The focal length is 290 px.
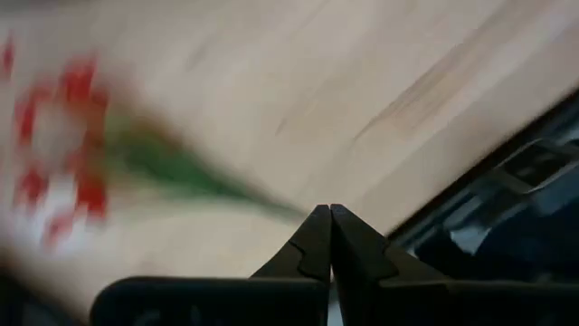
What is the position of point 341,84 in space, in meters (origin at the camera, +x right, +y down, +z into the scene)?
(0.043, -0.070, 0.254)

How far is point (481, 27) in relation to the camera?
0.248 meters

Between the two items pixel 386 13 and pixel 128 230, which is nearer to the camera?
pixel 386 13

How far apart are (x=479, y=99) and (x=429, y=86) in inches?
1.92

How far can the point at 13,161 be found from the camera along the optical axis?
0.837 feet

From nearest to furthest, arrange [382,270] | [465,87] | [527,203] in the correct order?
[382,270], [527,203], [465,87]

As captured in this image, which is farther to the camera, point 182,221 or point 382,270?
point 182,221

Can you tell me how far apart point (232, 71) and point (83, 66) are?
0.123 metres

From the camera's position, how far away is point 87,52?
0.781ft

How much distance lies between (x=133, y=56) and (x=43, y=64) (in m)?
0.073

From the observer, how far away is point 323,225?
0.084 m

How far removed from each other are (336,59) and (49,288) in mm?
349

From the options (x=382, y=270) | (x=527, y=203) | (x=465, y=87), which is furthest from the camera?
(x=465, y=87)

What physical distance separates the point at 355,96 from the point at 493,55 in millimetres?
126

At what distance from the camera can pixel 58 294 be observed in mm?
286

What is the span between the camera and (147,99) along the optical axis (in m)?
0.249

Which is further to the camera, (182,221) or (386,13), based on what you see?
(182,221)

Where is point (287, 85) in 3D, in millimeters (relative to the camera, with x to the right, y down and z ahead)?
(-4, -69, 252)

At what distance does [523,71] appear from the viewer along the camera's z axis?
0.847 ft

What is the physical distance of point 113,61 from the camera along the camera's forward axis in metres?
0.241

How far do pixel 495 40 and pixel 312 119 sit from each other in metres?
0.172

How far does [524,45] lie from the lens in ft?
0.829

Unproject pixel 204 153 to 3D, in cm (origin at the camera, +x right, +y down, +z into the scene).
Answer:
(-7.8, -1.1, 26.2)
